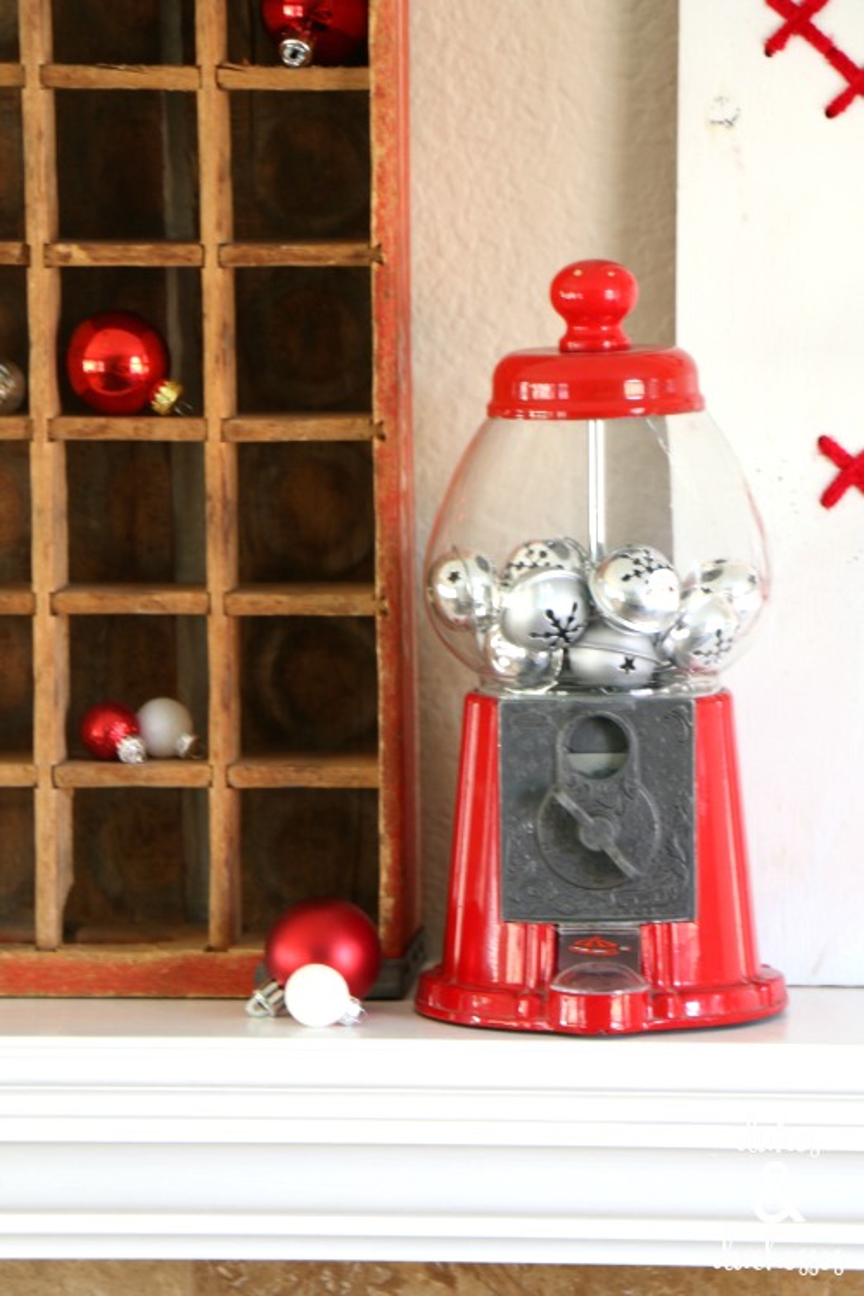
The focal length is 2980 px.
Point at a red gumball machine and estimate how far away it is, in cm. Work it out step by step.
Pixel: (598, 692)
Endpoints: (593, 261), (598, 1034)
Size in the image = √((598 − 593)² + (1034 − 261)²) = 773 px
Physical size ≈ 28.6 cm
Depth = focal length × physical size ÷ size in the image = 2980 × 28.6 ÷ 773 = 110.3 cm
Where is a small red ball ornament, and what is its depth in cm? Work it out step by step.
Pixel: (121, 365)
Endpoints: (76, 329), (173, 408)
Size in the image = √((173 − 76)² + (408 − 329)²) = 125 px
Physical size ≈ 4.8 cm
Depth = focal length × physical size ÷ size in the image = 2980 × 4.8 ÷ 125 = 114.4 cm
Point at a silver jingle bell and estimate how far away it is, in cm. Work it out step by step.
Pixel: (612, 659)
Endpoints: (567, 660), (662, 659)
Size in the image = √((662 − 567)² + (660 − 659)²) = 95 px
Physical size ≈ 3.5 cm
Depth = focal length × physical size ÷ size in the image = 2980 × 3.5 ÷ 95 = 109.8 cm
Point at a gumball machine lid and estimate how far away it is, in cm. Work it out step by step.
Pixel: (595, 358)
Endpoints: (498, 365), (686, 353)
Size in the image = √((686 − 498)² + (365 − 353)²) = 188 px
Physical size ≈ 6.9 cm
Depth = focal length × physical size ÷ size in the image = 2980 × 6.9 ÷ 188 = 109.4 cm
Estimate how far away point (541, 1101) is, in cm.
108.4
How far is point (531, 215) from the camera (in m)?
1.204
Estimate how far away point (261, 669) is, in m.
1.231
